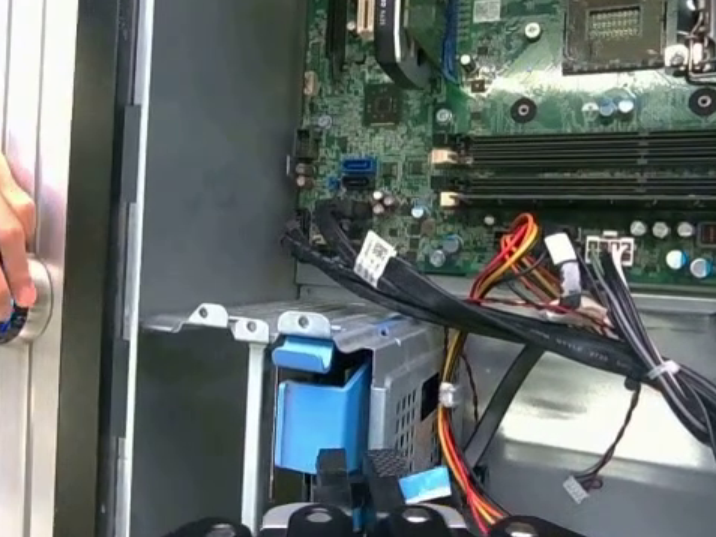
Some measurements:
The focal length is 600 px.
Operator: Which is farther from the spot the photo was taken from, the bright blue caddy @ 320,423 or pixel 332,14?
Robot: pixel 332,14
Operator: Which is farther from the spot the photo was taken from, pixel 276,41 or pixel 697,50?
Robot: pixel 276,41
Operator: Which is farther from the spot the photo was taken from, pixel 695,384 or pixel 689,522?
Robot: pixel 689,522
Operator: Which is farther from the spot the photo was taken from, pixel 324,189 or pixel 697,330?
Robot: pixel 324,189
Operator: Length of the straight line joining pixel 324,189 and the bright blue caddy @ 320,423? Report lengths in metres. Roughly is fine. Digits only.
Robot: 0.17
